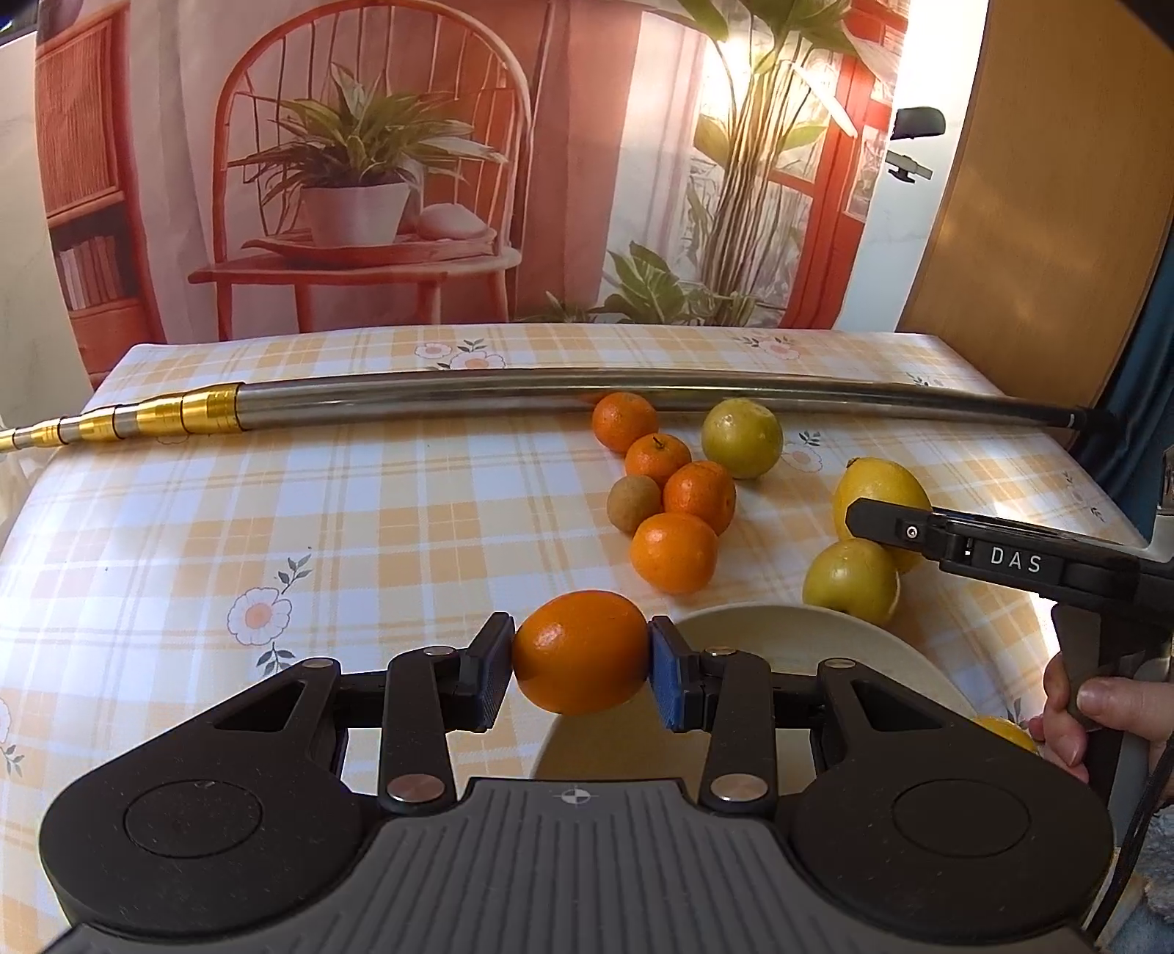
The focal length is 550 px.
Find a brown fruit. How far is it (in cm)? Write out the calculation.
Pixel: (633, 498)
Edges: (609, 520), (656, 483)
Size in pixels = √((656 − 609)² + (520 − 483)²) = 60 px
Real size ≈ 2.8 cm
Depth = focal length × real size ÷ size in pixels = 550 × 2.8 ÷ 60 = 25.7 cm
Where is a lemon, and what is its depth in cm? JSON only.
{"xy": [853, 577], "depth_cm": 21.1}
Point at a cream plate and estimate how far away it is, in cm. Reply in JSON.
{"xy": [625, 740], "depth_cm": 17.4}
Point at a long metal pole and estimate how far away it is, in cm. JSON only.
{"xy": [221, 409], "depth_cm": 27.3}
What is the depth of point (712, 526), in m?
0.252
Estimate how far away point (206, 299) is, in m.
0.614
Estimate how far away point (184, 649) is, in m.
0.184
